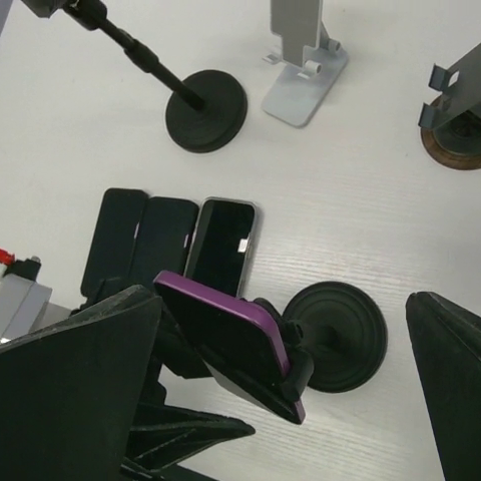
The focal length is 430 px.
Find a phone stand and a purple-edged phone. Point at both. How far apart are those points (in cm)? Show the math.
Phone stand: pixel (308, 37), depth ~ 45.0 cm
Purple-edged phone: pixel (227, 325), depth ~ 21.5 cm
Offset across the image ~ 25.8 cm
Depth offset = 45.0 - 21.5 = 23.5 cm
Straight-line distance = sqrt(offset across the image**2 + depth offset**2) = sqrt(25.8**2 + 23.5**2) = 34.9 cm
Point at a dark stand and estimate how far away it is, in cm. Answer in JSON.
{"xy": [207, 104], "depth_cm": 54.4}
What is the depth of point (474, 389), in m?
0.095
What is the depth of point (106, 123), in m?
0.612
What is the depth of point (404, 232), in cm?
45.4
